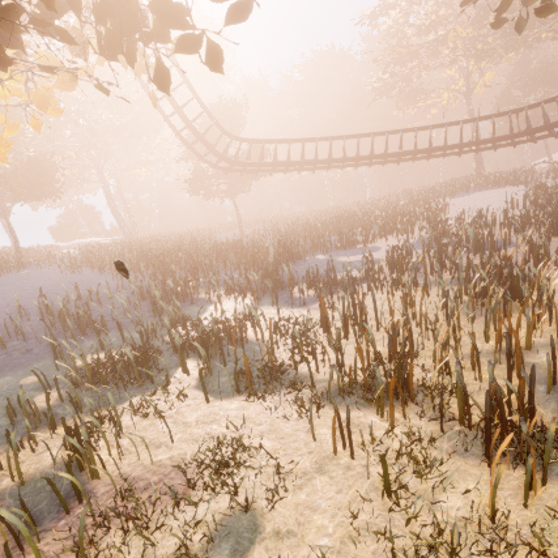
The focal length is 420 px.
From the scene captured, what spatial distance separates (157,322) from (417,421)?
9.38 metres

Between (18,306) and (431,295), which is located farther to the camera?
(18,306)

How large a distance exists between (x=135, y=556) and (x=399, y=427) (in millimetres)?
4436

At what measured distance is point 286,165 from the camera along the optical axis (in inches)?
1067

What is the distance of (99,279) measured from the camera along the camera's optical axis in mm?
22469

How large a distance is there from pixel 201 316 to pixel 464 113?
69.8 m

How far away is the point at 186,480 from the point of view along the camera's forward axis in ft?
21.0

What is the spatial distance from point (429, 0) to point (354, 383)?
43.4 m

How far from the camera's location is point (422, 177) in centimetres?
8024

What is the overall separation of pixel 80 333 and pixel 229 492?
33.0 ft

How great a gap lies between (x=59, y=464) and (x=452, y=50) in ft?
134

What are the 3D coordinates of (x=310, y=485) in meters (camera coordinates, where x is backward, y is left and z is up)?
(-5.89, -0.46, -3.06)

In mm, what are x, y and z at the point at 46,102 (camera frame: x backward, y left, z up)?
(-7402, 3970, 2955)

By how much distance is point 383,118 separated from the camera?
75338mm

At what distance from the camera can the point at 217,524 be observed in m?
5.26

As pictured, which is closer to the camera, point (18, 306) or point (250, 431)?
point (250, 431)

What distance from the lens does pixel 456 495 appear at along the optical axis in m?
5.26

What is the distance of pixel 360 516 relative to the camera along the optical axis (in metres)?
5.18

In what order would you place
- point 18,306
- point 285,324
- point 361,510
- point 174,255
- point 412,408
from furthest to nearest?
point 174,255 > point 18,306 > point 285,324 > point 412,408 > point 361,510

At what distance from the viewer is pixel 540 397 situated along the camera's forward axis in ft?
23.1

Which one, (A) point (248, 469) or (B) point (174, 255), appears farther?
(B) point (174, 255)

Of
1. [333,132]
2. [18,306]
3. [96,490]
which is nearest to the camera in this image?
[96,490]

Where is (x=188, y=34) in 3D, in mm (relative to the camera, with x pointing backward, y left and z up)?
(-4863, 995, 2647)
